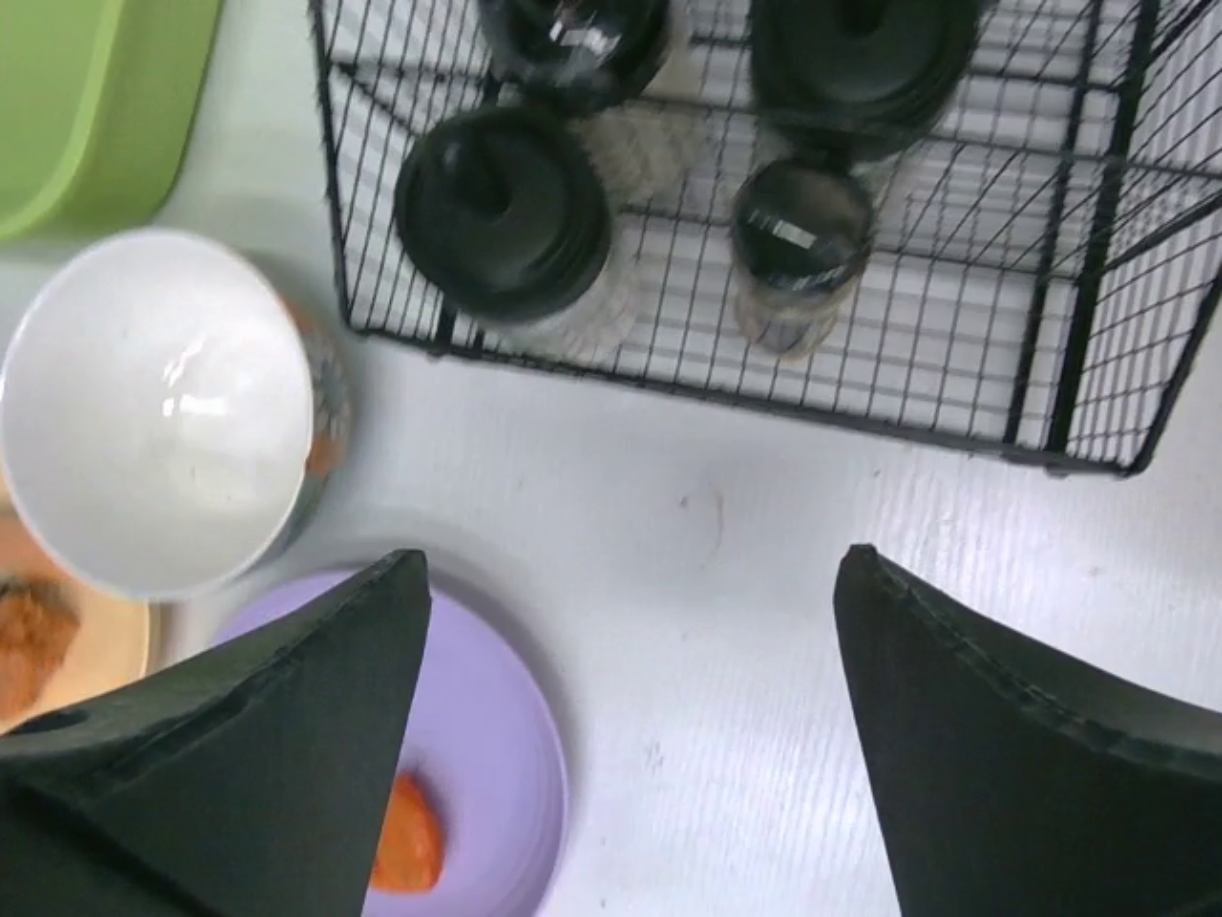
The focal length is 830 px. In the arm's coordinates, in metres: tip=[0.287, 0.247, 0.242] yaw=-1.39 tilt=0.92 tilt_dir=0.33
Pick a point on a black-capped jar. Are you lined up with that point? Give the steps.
Black-capped jar: at (516, 247)
Going straight down, the gripper lands at: (735, 516)
Offset right in the image ≈ -0.048 m
Offset up in the image ≈ 0.082 m
Image right, in the arm's axes = (cos(yaw), sin(yaw)) = (cos(-1.39), sin(-1.39)) = (0.180, -0.984)
Image up, in the arm's axes = (-sin(yaw), cos(yaw)) = (0.984, 0.180)
Move = offset right × image right + offset up × image up = -0.048 × (0.180, -0.984) + 0.082 × (0.984, 0.180) = (0.072, 0.062) m
Goal = tip + move = (0.287, 0.247) + (0.072, 0.062) = (0.359, 0.309) m
Distance to move = √(0.072² + 0.062²) = 0.095 m
Lined up (within 0.02 m)? 0.095 ≥ 0.02, so no
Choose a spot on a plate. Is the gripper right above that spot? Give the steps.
Plate: at (484, 753)
Going straight down, the gripper lands at: (735, 516)
Offset right in the image ≈ -0.120 m
Offset up in the image ≈ -0.112 m
Image right, in the arm's axes = (cos(yaw), sin(yaw)) = (cos(-1.39), sin(-1.39)) = (0.180, -0.984)
Image up, in the arm's axes = (-sin(yaw), cos(yaw)) = (0.984, 0.180)
Move = offset right × image right + offset up × image up = -0.120 × (0.180, -0.984) + (-0.112) × (0.984, 0.180) = (-0.132, 0.098) m
Goal = tip + move = (0.287, 0.247) + (-0.132, 0.098) = (0.155, 0.345) m
Distance to move = √((-0.132)² + 0.098²) = 0.164 m
Lined up (within 0.02 m)? 0.164 ≥ 0.02, so no
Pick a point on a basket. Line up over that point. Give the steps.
Basket: at (1074, 201)
Going straight down, the gripper lands at: (735, 516)
Offset right in the image ≈ 0.143 m
Offset up in the image ≈ 0.131 m
Image right, in the arm's axes = (cos(yaw), sin(yaw)) = (cos(-1.39), sin(-1.39)) = (0.180, -0.984)
Image up, in the arm's axes = (-sin(yaw), cos(yaw)) = (0.984, 0.180)
Move = offset right × image right + offset up × image up = 0.143 × (0.180, -0.984) + 0.131 × (0.984, 0.180) = (0.155, -0.117) m
Goal = tip + move = (0.287, 0.247) + (0.155, -0.117) = (0.442, 0.130) m
Distance to move = √(0.155² + (-0.117)²) = 0.194 m
Lined up already (within 0.02 m)? 0.194 ≥ 0.02, so no
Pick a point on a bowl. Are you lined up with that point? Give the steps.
Bowl: at (174, 409)
Going straight down, the gripper lands at: (735, 516)
Offset right in the image ≈ -0.276 m
Offset up in the image ≈ 0.053 m
Image right, in the arm's axes = (cos(yaw), sin(yaw)) = (cos(-1.39), sin(-1.39)) = (0.180, -0.984)
Image up, in the arm's axes = (-sin(yaw), cos(yaw)) = (0.984, 0.180)
Move = offset right × image right + offset up × image up = -0.276 × (0.180, -0.984) + 0.053 × (0.984, 0.180) = (0.002, 0.281) m
Goal = tip + move = (0.287, 0.247) + (0.002, 0.281) = (0.289, 0.528) m
Distance to move = √(0.002² + 0.281²) = 0.281 m
Lined up (within 0.02 m)? 0.281 ≥ 0.02, so no
